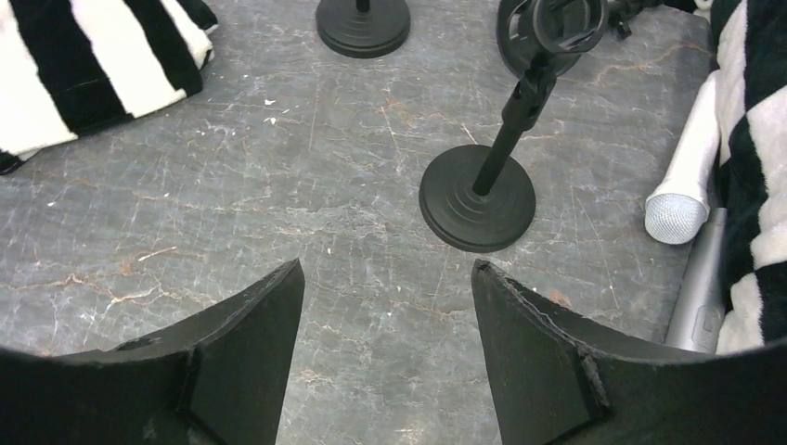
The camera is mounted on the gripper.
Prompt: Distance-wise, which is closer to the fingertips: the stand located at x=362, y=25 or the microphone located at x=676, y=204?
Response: microphone

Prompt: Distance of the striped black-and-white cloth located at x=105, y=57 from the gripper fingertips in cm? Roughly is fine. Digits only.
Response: 43

